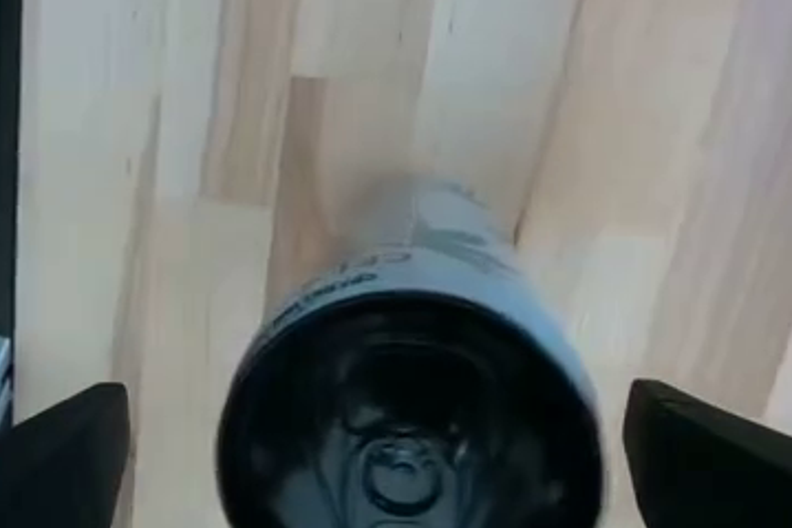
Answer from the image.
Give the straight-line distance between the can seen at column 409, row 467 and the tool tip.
0.9 cm
